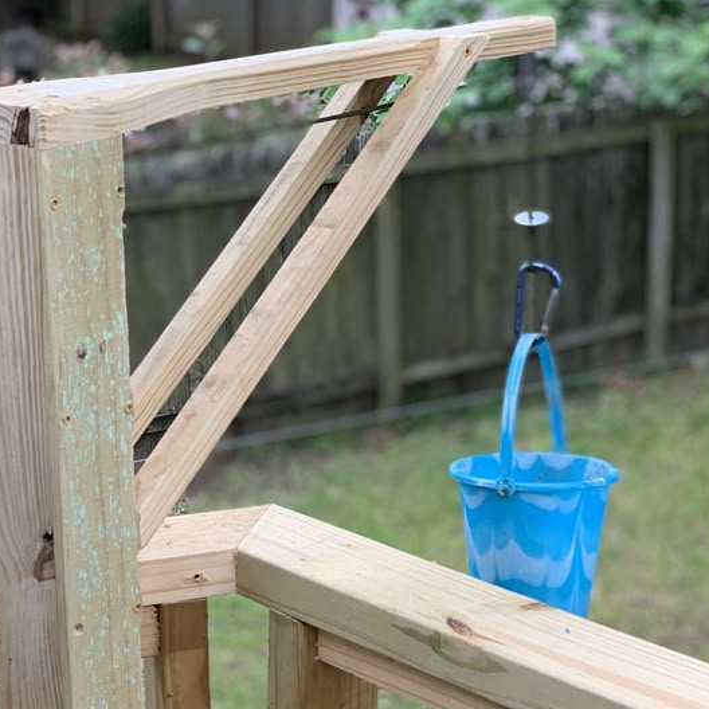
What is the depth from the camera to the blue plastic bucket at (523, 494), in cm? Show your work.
Opposite edges: (539, 332), (484, 582)
Actual size across the line of sight ~ 21.1 cm
Size in the image = sqrt((539 - 484)**2 + (582 - 332)**2) = 256 px
Focal length ~ 1490 px
Distance = focal length * actual size / size in the image = 1490 * 21.1 / 256 = 122.8 cm
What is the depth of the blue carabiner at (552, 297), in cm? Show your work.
Opposite edges: (525, 261), (517, 341)
Actual size across the line of sight ~ 7.0 cm
Size in the image = sqrt((525 - 517)**2 + (341 - 261)**2) = 80 px
Distance = focal length * actual size / size in the image = 1490 * 7.0 / 80 = 130.4 cm
